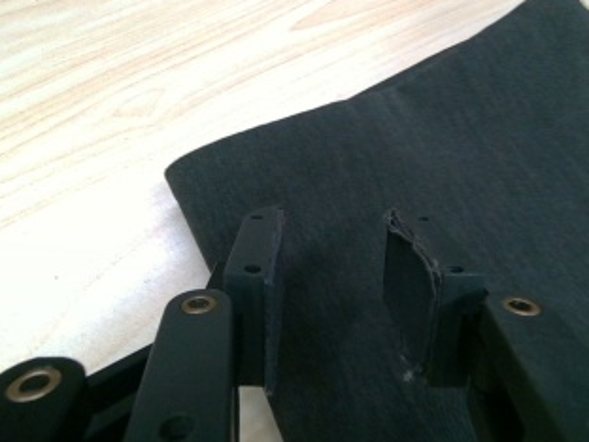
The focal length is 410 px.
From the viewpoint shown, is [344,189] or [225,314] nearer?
[225,314]

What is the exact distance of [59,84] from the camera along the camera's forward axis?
16.6 centimetres

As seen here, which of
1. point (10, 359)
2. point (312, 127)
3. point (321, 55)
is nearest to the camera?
point (10, 359)

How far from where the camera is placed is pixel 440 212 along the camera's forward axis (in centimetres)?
15.1

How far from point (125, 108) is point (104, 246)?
5.8cm

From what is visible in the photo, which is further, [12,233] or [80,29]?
[80,29]

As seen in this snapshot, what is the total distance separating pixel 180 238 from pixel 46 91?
0.09m

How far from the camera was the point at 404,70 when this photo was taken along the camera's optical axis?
0.595ft

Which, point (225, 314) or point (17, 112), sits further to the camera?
point (17, 112)

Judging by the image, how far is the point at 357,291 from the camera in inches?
4.88

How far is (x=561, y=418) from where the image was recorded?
0.156 feet

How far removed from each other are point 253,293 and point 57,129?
127 mm

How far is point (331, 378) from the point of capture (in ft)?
0.35

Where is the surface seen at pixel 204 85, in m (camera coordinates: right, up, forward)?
(-0.037, 0.056, 0.171)

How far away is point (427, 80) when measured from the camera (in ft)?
0.58

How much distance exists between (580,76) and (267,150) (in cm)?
15.1

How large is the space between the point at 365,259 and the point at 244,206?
0.142ft

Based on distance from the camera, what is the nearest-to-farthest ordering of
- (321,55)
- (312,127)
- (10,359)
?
(10,359), (312,127), (321,55)

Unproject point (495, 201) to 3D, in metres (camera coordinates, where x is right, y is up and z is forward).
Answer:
(0.078, 0.008, 0.158)

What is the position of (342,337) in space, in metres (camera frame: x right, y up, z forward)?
(0.013, -0.032, 0.113)

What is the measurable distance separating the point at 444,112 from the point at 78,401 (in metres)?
0.17

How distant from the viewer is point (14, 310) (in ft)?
0.44

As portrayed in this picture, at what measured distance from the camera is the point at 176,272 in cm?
14.1
